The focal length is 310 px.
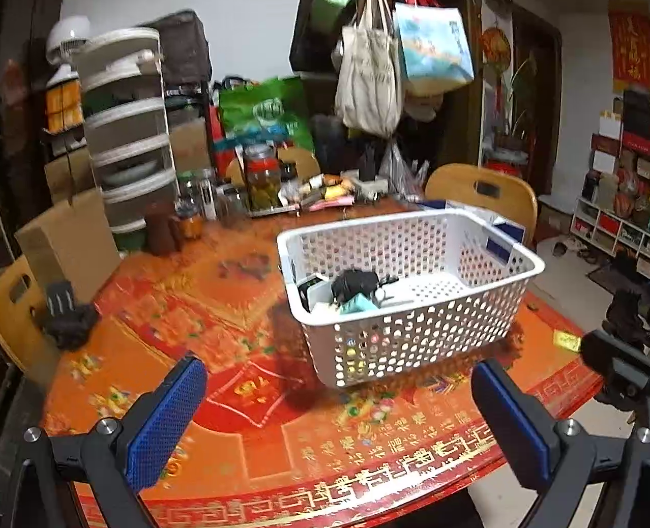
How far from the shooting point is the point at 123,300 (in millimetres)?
550

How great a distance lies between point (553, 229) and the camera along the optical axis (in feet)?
8.24

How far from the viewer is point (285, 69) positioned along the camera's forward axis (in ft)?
4.76

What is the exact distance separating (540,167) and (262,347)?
136.44 inches

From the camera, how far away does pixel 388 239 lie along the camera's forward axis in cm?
49.6

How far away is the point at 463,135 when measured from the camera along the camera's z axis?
2196 millimetres

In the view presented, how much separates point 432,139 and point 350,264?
1105 millimetres

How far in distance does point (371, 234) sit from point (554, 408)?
369 mm

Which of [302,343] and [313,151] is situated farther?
[313,151]

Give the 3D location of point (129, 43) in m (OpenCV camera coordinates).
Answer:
(-0.496, -0.551, 0.524)

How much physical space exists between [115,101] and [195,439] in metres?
0.81

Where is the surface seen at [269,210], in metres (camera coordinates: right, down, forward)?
(-0.155, -0.150, 0.864)

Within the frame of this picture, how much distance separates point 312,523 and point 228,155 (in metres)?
1.32

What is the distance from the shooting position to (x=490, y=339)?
1.239ft

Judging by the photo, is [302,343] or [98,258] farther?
[98,258]

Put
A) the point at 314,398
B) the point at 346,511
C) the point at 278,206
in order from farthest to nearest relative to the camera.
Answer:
the point at 278,206 > the point at 314,398 > the point at 346,511

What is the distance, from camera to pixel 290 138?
1.31m

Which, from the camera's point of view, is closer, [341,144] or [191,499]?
[191,499]

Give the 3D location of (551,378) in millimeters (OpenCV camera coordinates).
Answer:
(304, 154, 322)

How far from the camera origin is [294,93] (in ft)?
4.16

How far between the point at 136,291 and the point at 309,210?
50.0cm

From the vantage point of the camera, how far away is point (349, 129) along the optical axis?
1400 millimetres

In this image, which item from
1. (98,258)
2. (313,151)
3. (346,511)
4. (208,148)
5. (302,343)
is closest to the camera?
(346,511)
